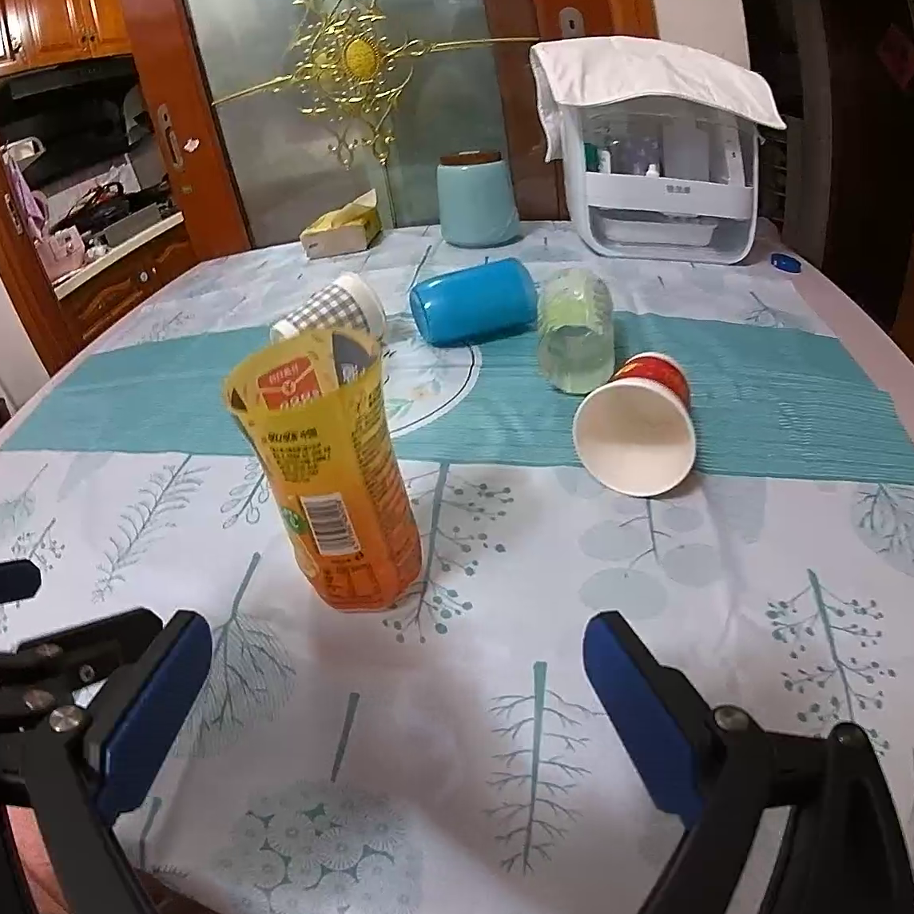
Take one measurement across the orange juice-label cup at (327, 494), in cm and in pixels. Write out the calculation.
Real size ≈ 13.3 cm
Opposite edges: (294, 336), (352, 610)
Size in pixels = √((352 − 294)² + (610 − 336)²) = 280 px
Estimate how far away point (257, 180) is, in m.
0.798
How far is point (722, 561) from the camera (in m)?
0.220
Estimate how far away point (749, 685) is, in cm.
16.9
